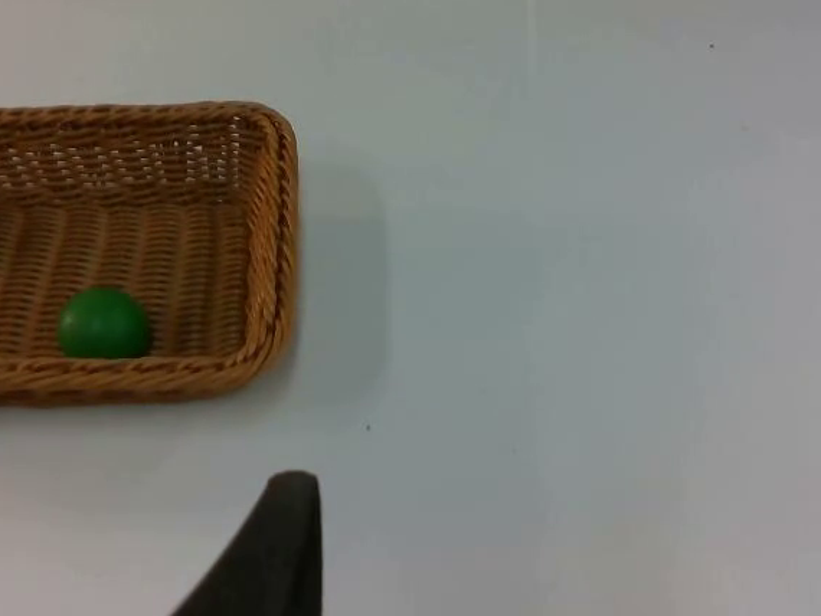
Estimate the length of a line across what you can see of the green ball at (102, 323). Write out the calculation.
Physical size ≈ 4.1 cm
Opposite edges: (59, 323), (147, 323)
Apparent size = 147 - 59 = 88 px
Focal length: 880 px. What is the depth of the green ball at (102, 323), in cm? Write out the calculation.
Depth = focal length × physical size / apparent size = 880 × 4.1 / 88 = 41.0 cm
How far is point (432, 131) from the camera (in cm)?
59.1
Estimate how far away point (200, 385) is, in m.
0.396
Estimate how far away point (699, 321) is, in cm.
48.4
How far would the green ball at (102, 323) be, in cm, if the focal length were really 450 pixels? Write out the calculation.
Depth = focal length × physical size / apparent size = 450 × 4.1 / 88 = 21.0 cm
